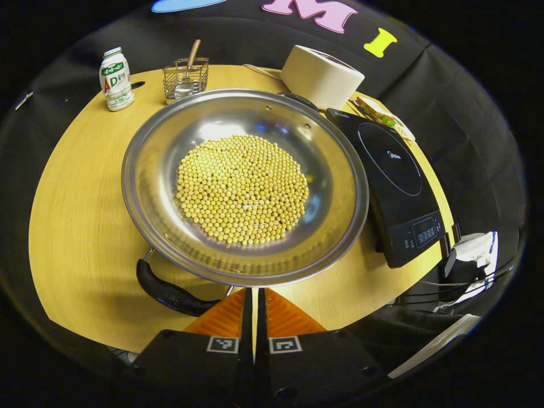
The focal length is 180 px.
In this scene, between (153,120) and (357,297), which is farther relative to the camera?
(357,297)

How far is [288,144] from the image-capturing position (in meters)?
0.252

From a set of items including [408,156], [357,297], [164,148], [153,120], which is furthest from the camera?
[408,156]

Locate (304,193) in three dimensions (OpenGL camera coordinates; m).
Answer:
(0.041, 0.015, -0.234)

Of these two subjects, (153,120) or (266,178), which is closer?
(153,120)

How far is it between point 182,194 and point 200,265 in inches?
4.08

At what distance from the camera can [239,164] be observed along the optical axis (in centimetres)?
22.9

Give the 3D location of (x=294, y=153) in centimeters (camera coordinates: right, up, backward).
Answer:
(3.3, 8.2, -25.2)

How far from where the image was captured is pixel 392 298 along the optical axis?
0.229 meters

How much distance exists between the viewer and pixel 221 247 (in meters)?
0.177

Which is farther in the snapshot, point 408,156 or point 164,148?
point 408,156

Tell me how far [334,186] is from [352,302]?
0.191 meters

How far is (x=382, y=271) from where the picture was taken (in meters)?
0.246

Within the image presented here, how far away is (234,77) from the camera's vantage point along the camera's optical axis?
0.392 m

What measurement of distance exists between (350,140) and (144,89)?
0.495 m

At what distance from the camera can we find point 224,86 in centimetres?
35.5

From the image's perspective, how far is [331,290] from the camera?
0.695ft

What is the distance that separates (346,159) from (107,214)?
1.064 ft

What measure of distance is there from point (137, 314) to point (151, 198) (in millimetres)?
157

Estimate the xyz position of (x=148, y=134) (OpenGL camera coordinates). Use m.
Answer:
(-0.130, 0.086, -0.150)

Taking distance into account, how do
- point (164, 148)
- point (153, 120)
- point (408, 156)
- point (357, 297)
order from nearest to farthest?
1. point (153, 120)
2. point (164, 148)
3. point (357, 297)
4. point (408, 156)

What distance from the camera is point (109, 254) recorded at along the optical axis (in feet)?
0.487

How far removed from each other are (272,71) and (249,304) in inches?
27.70
